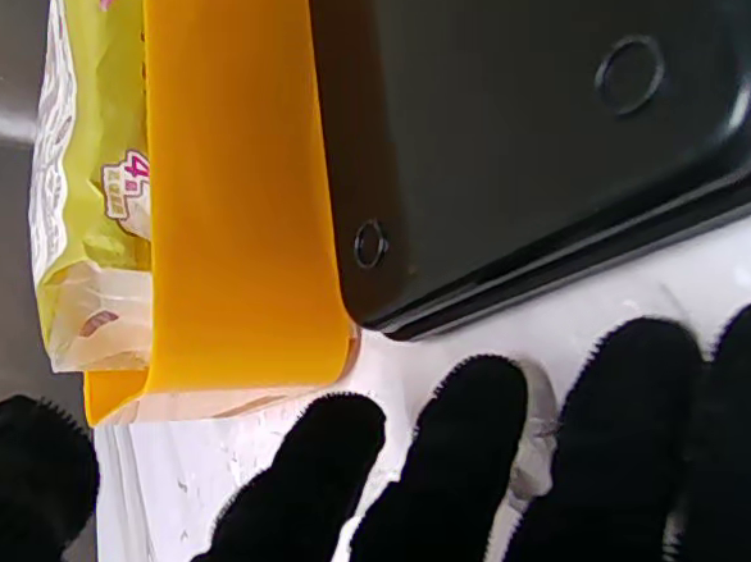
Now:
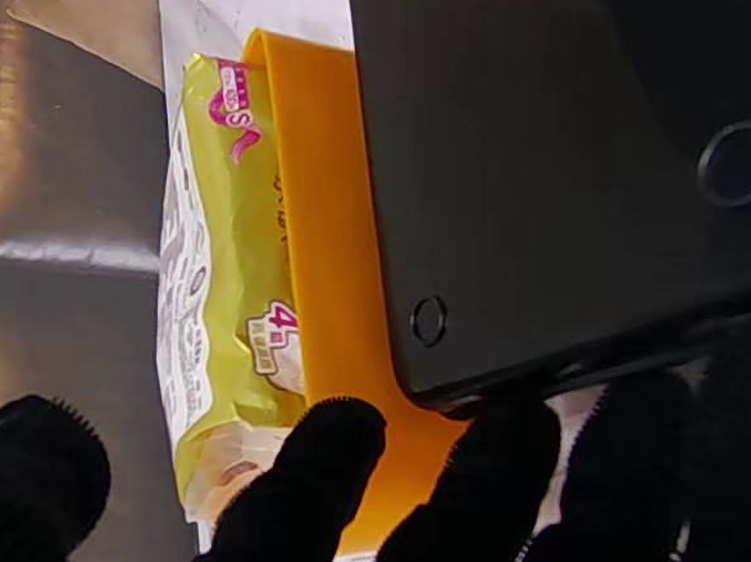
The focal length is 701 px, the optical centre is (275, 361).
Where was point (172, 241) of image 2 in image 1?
[49, 94]
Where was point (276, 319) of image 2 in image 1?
[131, 168]
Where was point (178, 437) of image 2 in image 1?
[39, 281]
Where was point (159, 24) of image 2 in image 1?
out of view
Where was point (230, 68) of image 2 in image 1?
out of view
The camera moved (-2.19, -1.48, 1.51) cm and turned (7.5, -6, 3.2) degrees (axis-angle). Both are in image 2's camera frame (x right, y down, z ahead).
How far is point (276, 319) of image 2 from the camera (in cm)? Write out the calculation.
Match in image 1: (131, 168)
Lens distortion: small
Without the rotation = (131, 168) rotated by (-7.5, 6, -3.2) degrees = (201, 272)
Parallax in x = 201 − 276 = -75 px
Pixels from centre = 201 − 275 = -74 px
Depth = (focal length × move right − pixels from centre × move ahead) / parallax = (701 × (-2.19) − (-74) × 1.51) / (-75) = (-1535.19 − (-111.74)) / (-75) = -1423.45 / (-75) = 19.0 cm
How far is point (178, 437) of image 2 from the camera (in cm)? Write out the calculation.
Match in image 1: (39, 281)
Lens distortion: small
Without the rotation = (39, 281) rotated by (-7.5, 6, -3.2) degrees = (118, 385)
Parallax in x = 118 − 178 = -60 px
Pixels from centre = 118 − 275 = -157 px
Depth = (focal length × move right − pixels from centre × move ahead) / parallax = (701 × (-2.19) − (-157) × 1.51) / (-60) = (-1535.19 − (-237.07)) / (-60) = -1298.12 / (-60) = 21.6 cm
